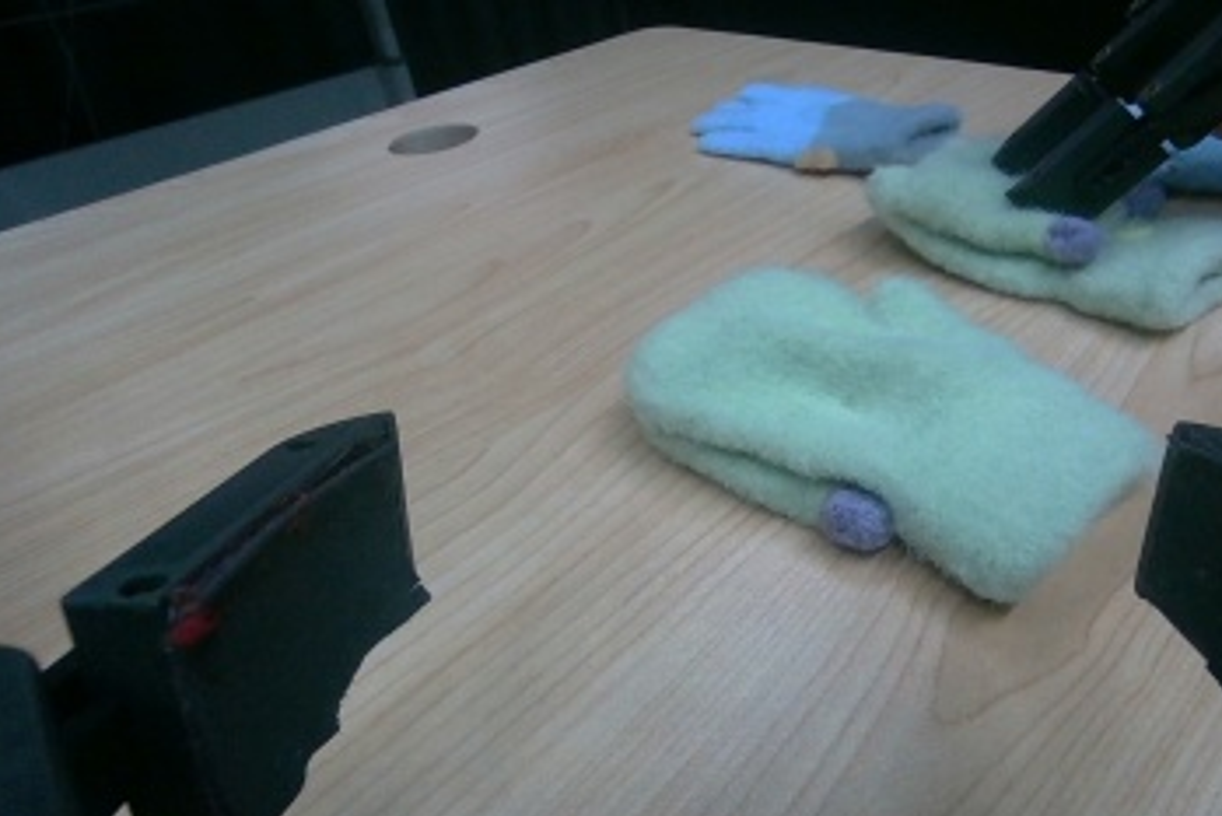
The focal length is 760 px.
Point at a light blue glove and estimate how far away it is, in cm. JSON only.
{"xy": [814, 131], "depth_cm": 34.4}
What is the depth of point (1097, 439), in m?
0.161
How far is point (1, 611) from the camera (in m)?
0.175
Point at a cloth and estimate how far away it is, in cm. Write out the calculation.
Location: (810, 390)
Endpoints: (686, 309), (1085, 529)
Span in the image = √((1085 - 686)² + (529 - 309)²) = 456 px
Real span ≈ 10.6 cm
Depth = focal length · real span / span in the image = 760 · 10.6 / 456 = 17.7 cm
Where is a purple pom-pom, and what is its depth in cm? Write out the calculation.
Location: (856, 523)
Endpoints: (821, 520), (891, 520)
Span in the image = 891 - 821 = 70 px
Real span ≈ 1.5 cm
Depth = focal length · real span / span in the image = 760 · 1.5 / 70 = 16.3 cm
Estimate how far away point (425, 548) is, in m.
0.178
